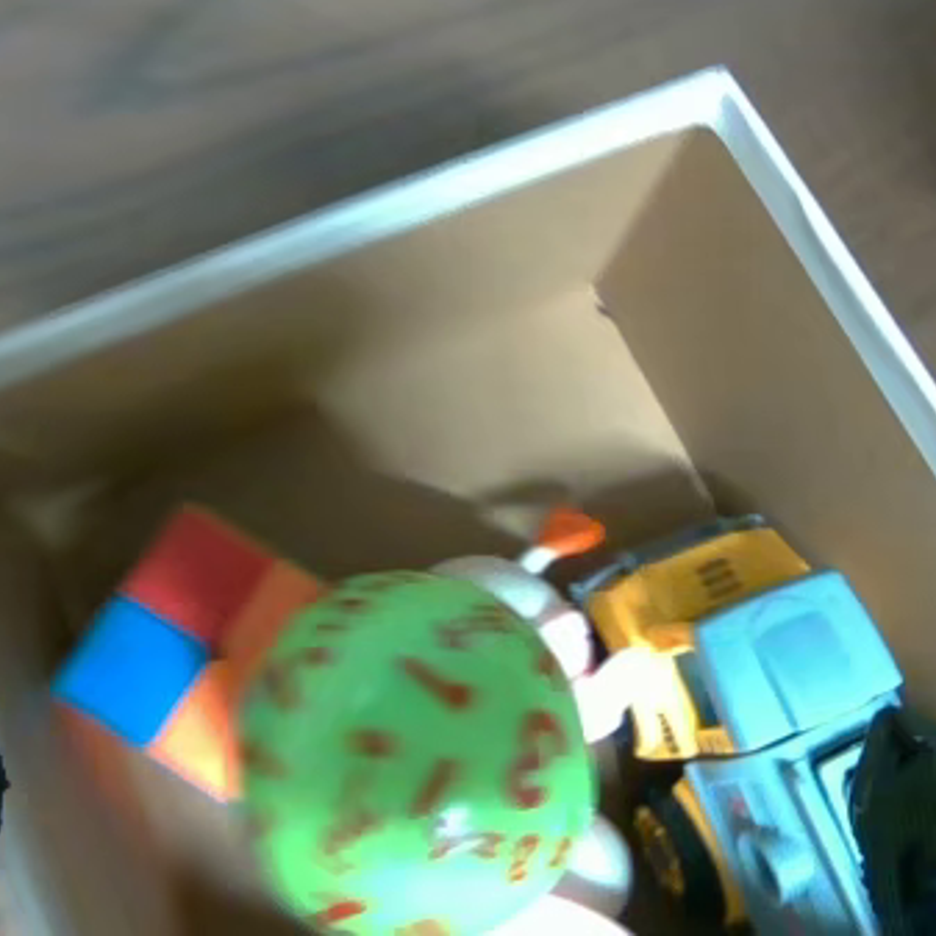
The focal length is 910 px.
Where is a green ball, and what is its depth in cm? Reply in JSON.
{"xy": [420, 779], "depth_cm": 13.7}
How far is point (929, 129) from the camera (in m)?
0.316
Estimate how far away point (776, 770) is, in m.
0.181
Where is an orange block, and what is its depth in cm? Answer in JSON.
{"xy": [193, 745], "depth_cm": 18.6}
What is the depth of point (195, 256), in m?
0.280
